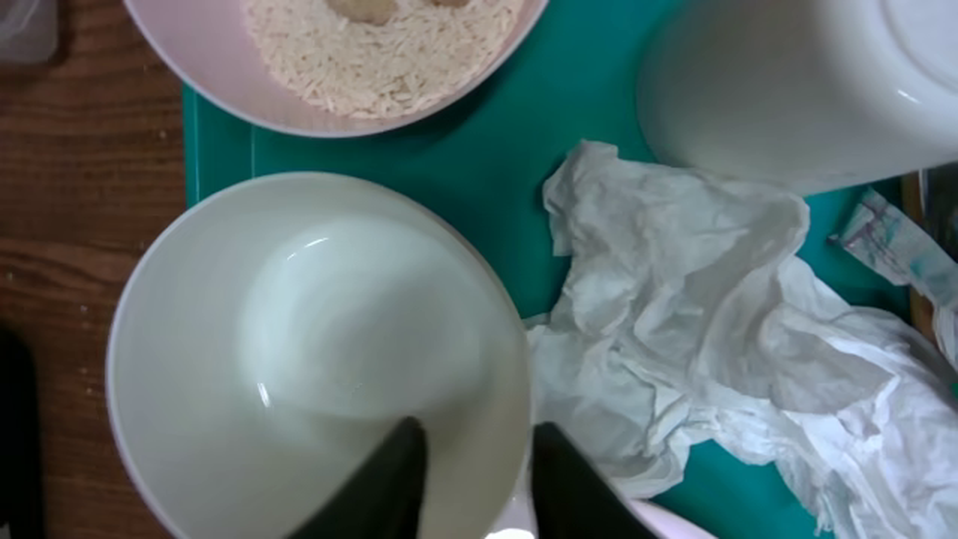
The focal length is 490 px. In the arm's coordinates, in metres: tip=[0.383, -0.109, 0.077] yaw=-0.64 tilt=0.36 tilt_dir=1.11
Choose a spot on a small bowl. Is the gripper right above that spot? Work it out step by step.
Small bowl: pixel (318, 322)
Spot straight below the gripper: (488, 370)
Gap right in the image ≈ -0.056 m
Gap up in the image ≈ 0.011 m
Image right, in the arm's axes = (cos(yaw), sin(yaw)) = (cos(-0.64), sin(-0.64)) = (0.802, -0.597)
Image up, in the arm's axes = (-sin(yaw), cos(yaw)) = (0.597, 0.802)
Move = gap right × image right + gap up × image up = -0.056 × (0.802, -0.597) + 0.011 × (0.597, 0.802) = (-0.038, 0.042) m
Target = tip + move = (0.383, -0.109) + (-0.038, 0.042) = (0.345, -0.067) m
Length of the move = √((-0.038)² + 0.042²) = 0.057 m
Lined up (within 0.02 m)? 0.057 ≥ 0.02, so no
